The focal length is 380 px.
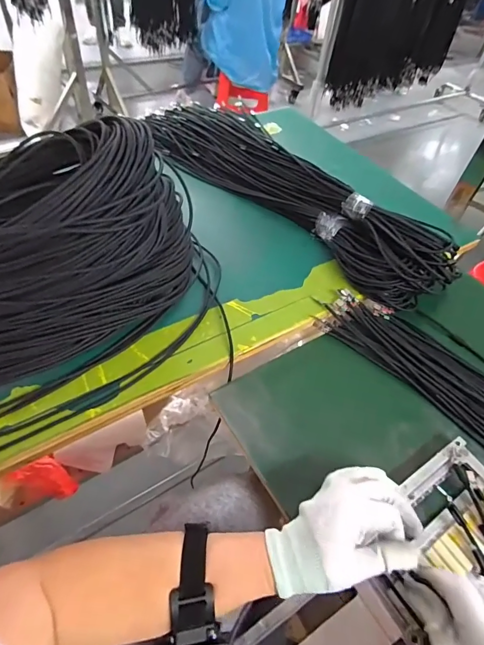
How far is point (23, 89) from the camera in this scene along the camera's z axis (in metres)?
1.971

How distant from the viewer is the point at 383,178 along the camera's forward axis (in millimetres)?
768

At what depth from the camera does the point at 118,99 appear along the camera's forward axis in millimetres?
2143

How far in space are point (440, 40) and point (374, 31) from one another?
0.443 meters

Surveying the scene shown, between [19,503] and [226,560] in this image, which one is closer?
[226,560]

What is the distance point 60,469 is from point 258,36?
2.304 metres

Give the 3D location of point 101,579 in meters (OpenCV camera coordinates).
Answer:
(-0.116, 0.212, 0.312)

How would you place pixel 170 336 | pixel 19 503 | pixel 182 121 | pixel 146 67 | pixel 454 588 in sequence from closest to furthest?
pixel 454 588, pixel 170 336, pixel 19 503, pixel 182 121, pixel 146 67

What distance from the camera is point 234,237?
0.705m

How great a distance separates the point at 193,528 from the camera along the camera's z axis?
351 millimetres

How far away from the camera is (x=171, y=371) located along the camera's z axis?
1.552 feet

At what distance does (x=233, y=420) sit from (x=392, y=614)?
0.765 feet

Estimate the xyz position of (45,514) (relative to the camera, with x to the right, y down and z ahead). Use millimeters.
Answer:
(-598, 586, 1153)

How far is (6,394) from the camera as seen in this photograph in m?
0.432

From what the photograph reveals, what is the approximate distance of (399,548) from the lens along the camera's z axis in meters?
0.319

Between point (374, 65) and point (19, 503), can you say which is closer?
point (19, 503)

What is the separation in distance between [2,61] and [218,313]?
8.267 feet

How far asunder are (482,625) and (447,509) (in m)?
0.137

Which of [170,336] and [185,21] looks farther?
[185,21]

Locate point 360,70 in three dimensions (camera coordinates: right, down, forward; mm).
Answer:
(655, -1397, 2093)

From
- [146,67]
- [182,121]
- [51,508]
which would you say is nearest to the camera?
[182,121]

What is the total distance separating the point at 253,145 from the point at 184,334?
0.439 meters

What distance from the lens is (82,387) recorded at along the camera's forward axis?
1.462 ft
